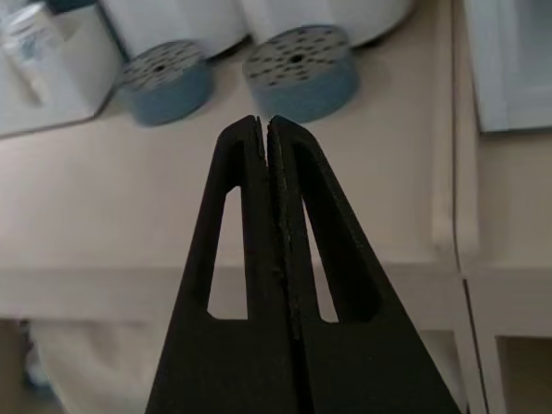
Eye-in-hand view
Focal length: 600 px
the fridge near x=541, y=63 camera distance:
0.50 m
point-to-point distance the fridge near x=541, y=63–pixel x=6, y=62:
0.65 m
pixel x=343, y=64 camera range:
0.62 m
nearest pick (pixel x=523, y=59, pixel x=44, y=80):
pixel x=523, y=59
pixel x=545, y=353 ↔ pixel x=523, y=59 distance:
0.55 m
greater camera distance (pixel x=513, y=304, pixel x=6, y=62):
pixel x=6, y=62
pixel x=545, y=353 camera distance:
0.91 m
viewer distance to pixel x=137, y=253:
0.57 m
